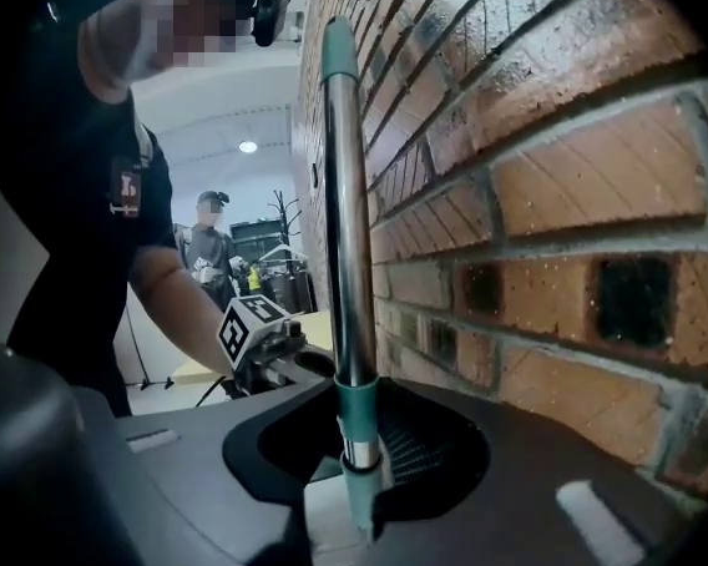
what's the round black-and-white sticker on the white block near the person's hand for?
can't tell what it's for, but the markers are square, not round

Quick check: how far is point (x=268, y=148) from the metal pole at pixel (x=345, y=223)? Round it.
565cm

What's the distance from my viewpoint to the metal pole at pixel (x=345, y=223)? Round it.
9cm

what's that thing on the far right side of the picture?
it's a brick wall.

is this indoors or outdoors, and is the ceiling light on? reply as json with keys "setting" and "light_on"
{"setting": "indoors", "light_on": true}

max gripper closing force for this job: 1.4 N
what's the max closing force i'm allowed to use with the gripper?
the max closing force is 1.4 N.

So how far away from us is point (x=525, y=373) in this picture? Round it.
9cm

